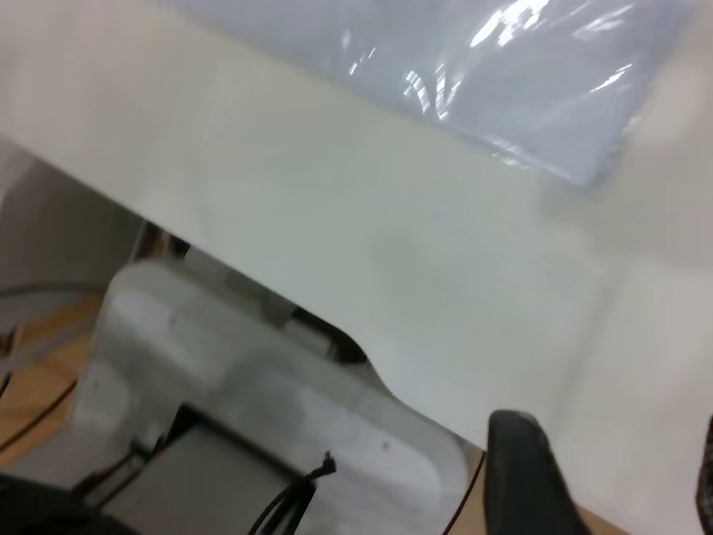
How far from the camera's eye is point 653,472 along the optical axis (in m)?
0.416

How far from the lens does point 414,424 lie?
0.703 meters

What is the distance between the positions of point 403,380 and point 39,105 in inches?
12.71

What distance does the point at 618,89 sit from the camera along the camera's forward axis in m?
0.357

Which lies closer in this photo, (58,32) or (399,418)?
(58,32)

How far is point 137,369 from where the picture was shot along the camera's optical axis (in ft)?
2.624

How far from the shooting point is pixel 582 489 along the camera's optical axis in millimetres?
434

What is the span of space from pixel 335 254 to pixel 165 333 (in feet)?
1.289

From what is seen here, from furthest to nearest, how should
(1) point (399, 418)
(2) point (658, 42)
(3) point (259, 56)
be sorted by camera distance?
(1) point (399, 418) → (3) point (259, 56) → (2) point (658, 42)

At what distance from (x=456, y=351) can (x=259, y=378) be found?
362 millimetres

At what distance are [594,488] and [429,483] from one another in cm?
30.6

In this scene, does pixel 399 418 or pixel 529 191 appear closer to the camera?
pixel 529 191

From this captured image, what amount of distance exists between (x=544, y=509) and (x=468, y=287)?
1.098ft

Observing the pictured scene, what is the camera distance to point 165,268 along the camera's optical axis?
0.754 m

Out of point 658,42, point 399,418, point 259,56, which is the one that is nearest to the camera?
point 658,42

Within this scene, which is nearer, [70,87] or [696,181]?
[696,181]

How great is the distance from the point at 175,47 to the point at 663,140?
29.8 centimetres

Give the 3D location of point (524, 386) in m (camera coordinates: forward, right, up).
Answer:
(0.427, 0.109, -0.071)

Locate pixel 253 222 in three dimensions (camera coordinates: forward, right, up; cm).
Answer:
(45.9, -6.6, 3.5)

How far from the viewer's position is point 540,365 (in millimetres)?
419

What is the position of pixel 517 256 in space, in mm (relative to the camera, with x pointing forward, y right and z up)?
(405, 100, 10)

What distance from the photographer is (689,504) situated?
1.360 ft

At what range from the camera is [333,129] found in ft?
1.378
